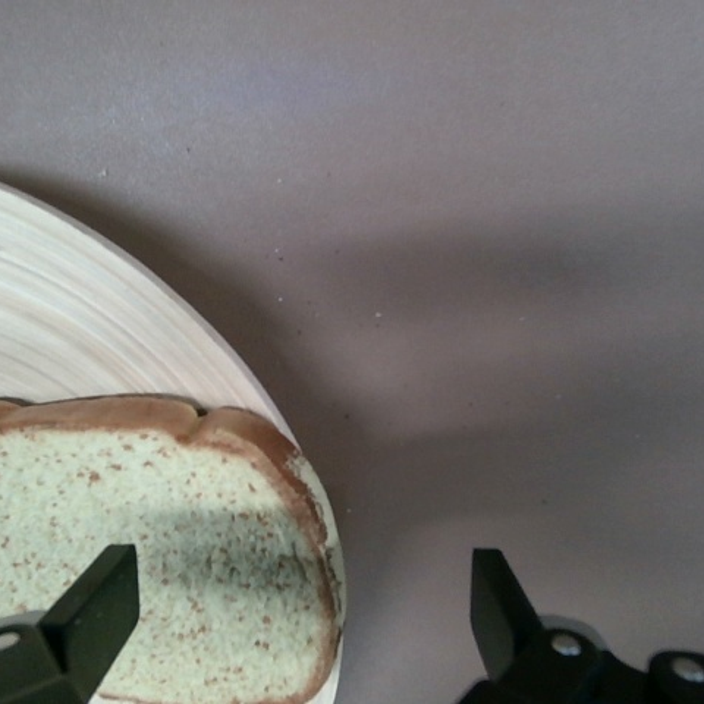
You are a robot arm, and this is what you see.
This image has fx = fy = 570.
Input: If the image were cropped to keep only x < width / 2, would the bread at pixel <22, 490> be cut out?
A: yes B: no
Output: B
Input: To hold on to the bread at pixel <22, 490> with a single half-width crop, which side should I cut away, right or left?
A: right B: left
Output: A
